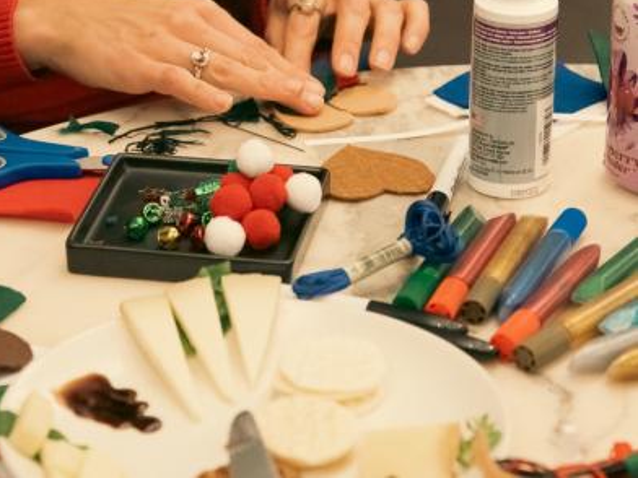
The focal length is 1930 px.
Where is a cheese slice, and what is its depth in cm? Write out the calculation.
Pixel: (161, 345)
Edges: (139, 299), (197, 418)
Apparent size = √((197 − 139)² + (418 − 299)²) = 132 px
True size ≈ 6.7 cm
Distance = focal length × true size ÷ apparent size = 1930 × 6.7 ÷ 132 = 98.0 cm
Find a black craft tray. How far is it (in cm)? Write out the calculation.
Pixel: (158, 262)
Edges: (77, 223), (314, 226)
Apparent size = √((314 − 77)² + (226 − 223)²) = 237 px
True size ≈ 13.4 cm
Distance = focal length × true size ÷ apparent size = 1930 × 13.4 ÷ 237 = 109.1 cm
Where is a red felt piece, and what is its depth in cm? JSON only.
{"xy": [28, 200], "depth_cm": 113.0}
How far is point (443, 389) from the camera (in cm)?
94.7
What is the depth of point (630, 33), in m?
1.073
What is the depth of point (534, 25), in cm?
106.5
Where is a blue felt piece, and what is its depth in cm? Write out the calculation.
Pixel: (563, 91)
Edges: (435, 91), (606, 91)
Apparent size = 606 − 435 = 171 px
True size ≈ 11.0 cm
Distance = focal length × true size ÷ apparent size = 1930 × 11.0 ÷ 171 = 124.2 cm
